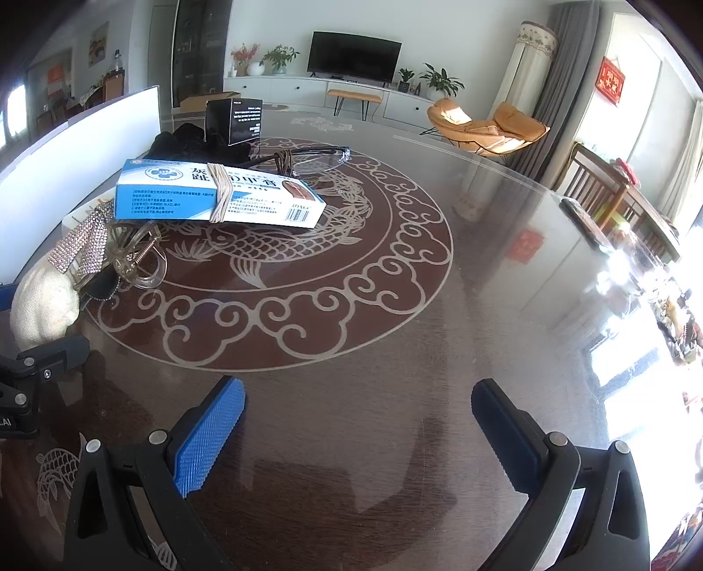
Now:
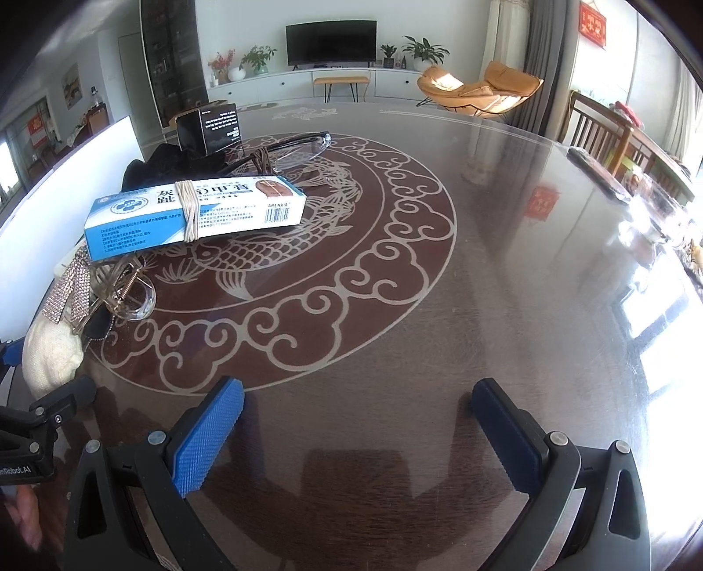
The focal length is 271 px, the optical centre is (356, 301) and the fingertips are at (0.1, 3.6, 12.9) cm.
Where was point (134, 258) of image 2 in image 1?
[155, 226]
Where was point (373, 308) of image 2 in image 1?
[376, 314]
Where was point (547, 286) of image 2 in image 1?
[525, 322]
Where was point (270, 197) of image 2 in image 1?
[296, 198]
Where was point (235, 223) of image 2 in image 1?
[259, 215]
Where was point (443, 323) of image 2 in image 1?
[435, 336]
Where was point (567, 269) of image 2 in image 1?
[544, 309]
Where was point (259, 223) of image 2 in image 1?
[280, 220]
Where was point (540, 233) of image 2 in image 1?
[520, 274]
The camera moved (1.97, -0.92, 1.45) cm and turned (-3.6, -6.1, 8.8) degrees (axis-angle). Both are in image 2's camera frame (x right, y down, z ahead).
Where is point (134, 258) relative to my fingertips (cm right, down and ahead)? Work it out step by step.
Match in image 1: (155, 226)
Lens distortion: too large to triangulate
Estimated depth ≈ 11.7 cm
Right of the camera ≈ -12.9 cm
Down from the camera ≈ -2.5 cm
From the fingertips = (right, down, depth) − fingertips = (-12.9, -2.5, 11.7) − (0.1, 3.6, 12.9) = (-13.0, -6.1, -1.2) cm
If I closed now, would that point be between the fingertips? no
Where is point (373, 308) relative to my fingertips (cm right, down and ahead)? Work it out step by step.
Match in image 1: (376, 314)
Lens distortion: small
With the camera's turn undone = (376, 314) rotated by (3.6, 6.1, -8.8) degrees = (406, 292)
Disparity in x = 406 − 373 = 33 px
Pixels from centre = 406 − 356 = 50 px
Depth = (focal length × move right − pixels from centre × move ahead) / disparity = (271 × 1.97 − 50 × 1.45) / 33 = (533.87 − 72.5) / 33 = 461.37 / 33 = 14.0 cm
Right of the camera = (x − centre x) × depth / focal length = (373 − 356) × 14.0 / 271 = 0.9 cm
Down from the camera = (y − centre y) × depth / focal length = (308 − 301) × 14.0 / 271 = 0.4 cm
From the fingertips = (right, down, depth) − fingertips = (0.9, 0.4, 14.0) − (0.1, 3.6, 12.9) = (0.8, -3.2, 1.1) cm
If I closed now, would that point be between the fingertips? no
